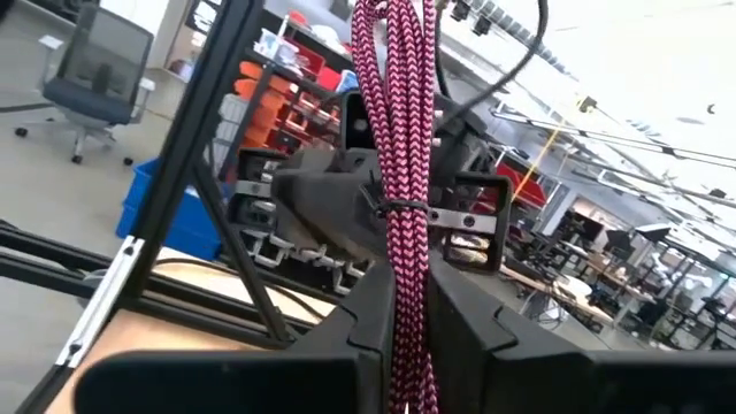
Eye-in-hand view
Now determine: the spot at (308,98) or the spot at (462,60), which is farther from the camera?
A. the spot at (462,60)
B. the spot at (308,98)
A
How far apart, point to point, are the spot at (462,60) and the spot at (478,24)?
A. 1.5 ft
B. 0.7 ft
A
Are the camera and the spot at (59,206) separated by more than 10 ft?
A. Yes
B. No
B
